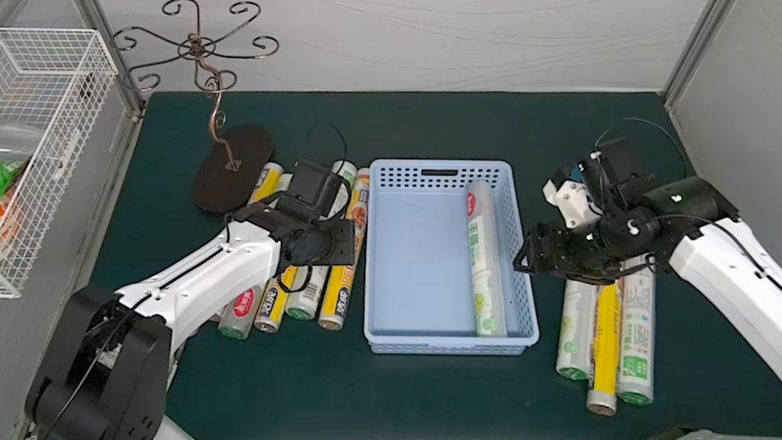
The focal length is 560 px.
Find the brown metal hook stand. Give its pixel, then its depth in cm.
(199, 50), 85.8 cm
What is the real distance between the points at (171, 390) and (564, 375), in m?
0.585
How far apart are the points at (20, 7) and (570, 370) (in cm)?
97.4
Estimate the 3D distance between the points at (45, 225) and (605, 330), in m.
0.787
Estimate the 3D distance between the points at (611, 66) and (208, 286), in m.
1.003
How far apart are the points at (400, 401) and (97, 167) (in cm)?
76.9
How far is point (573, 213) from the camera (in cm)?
72.4
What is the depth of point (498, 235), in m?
0.980
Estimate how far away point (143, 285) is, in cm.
49.7
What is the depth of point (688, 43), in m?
1.162
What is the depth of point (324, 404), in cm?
83.5
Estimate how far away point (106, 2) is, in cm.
106.7
